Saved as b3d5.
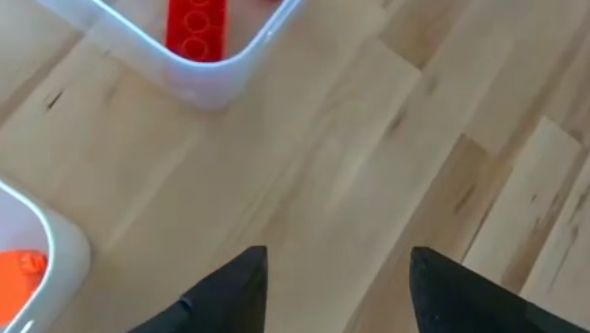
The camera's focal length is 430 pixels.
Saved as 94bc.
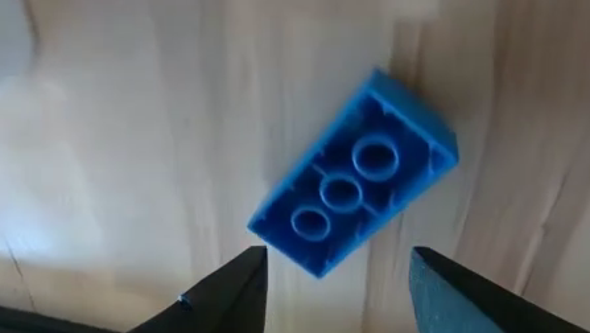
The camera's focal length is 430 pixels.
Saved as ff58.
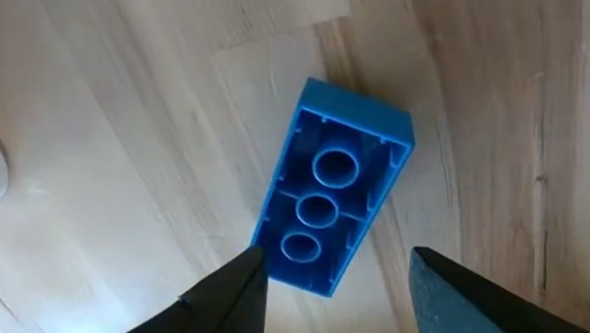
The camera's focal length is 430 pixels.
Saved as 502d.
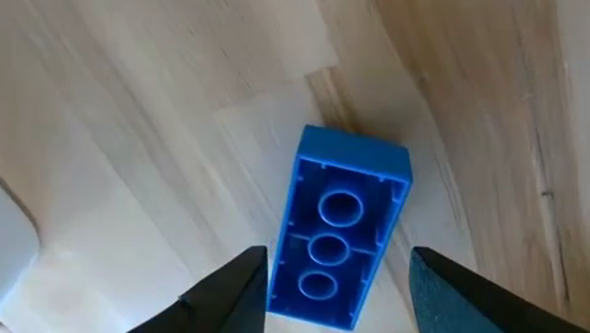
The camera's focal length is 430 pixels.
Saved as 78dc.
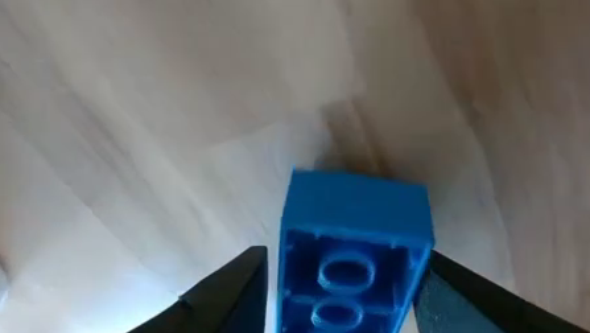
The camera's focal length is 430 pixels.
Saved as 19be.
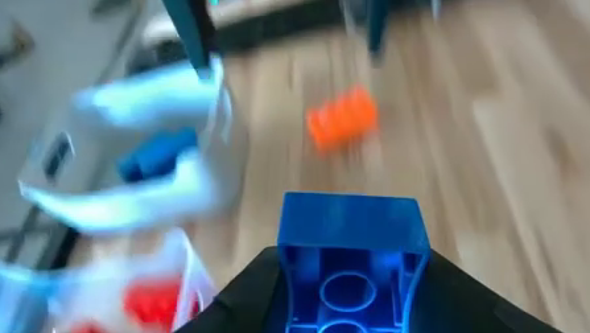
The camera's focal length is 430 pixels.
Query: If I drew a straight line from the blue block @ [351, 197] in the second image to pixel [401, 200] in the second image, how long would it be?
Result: around 0.6 inches
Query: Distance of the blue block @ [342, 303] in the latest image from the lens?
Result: around 3.7 inches
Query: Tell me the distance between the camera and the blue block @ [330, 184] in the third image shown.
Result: around 4.8 inches
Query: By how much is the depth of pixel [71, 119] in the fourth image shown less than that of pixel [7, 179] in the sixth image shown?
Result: 81.2 inches
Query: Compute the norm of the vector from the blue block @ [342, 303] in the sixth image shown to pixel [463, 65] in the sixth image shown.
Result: around 15.5 inches
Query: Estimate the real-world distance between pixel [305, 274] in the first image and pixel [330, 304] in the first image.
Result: around 0.9 inches
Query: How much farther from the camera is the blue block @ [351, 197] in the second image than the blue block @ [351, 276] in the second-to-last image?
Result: 1.4 inches
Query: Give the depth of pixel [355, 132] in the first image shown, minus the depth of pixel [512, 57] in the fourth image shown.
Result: 5.9 inches
